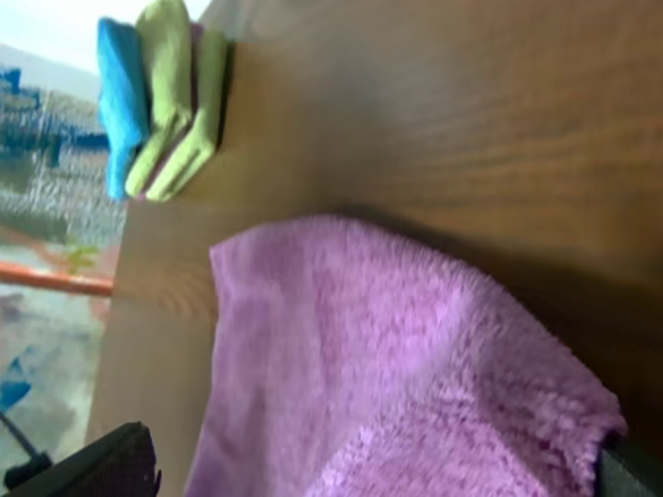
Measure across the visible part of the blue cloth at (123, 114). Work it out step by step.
Actual size ≈ 13.2 cm
Edges: (117, 23), (127, 173)
Size in the image = sqrt((127 - 117)^2 + (173 - 23)^2) = 150 px
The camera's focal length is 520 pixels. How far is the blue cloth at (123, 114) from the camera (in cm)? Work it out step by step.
Depth = focal length * actual size / size in the image = 520 * 13.2 / 150 = 45.8 cm
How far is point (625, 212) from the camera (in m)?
0.127
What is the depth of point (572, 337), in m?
0.134
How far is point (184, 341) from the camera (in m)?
0.435
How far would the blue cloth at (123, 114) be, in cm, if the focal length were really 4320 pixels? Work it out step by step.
Depth = focal length * actual size / size in the image = 4320 * 13.2 / 150 = 380.2 cm
